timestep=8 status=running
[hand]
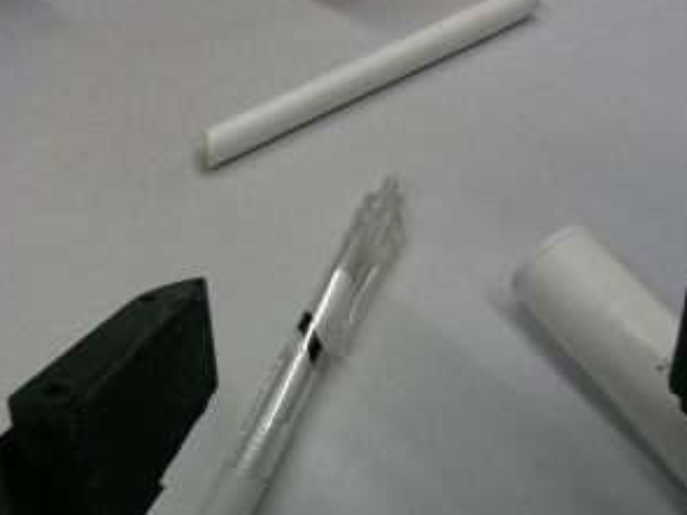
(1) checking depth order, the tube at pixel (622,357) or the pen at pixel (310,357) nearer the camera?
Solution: tube
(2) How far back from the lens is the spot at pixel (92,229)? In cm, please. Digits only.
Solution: 18.6
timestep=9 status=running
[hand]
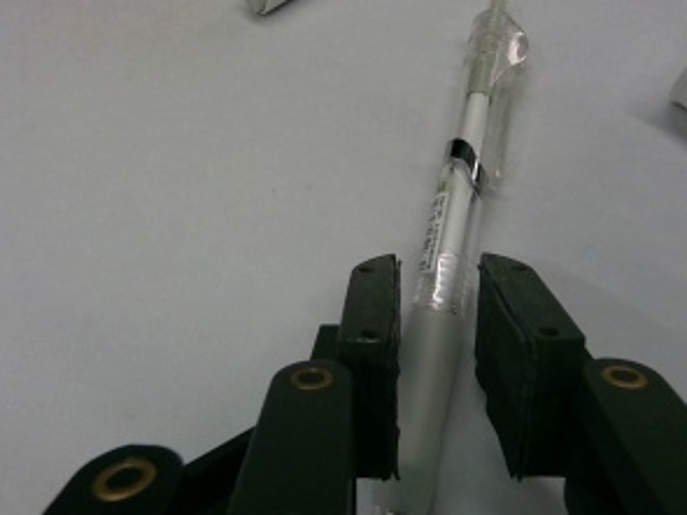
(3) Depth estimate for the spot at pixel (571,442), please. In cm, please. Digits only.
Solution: 6.8
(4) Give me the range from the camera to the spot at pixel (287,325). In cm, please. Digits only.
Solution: 11.8
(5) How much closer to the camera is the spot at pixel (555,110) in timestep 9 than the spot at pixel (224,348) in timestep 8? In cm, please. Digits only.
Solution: 2.0
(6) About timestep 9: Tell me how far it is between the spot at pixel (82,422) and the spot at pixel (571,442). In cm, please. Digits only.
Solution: 10.2
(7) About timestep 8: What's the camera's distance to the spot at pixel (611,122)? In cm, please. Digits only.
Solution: 16.4
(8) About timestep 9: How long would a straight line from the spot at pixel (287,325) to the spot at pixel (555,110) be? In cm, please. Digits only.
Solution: 8.9
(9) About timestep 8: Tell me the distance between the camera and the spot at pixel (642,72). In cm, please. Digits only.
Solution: 17.3
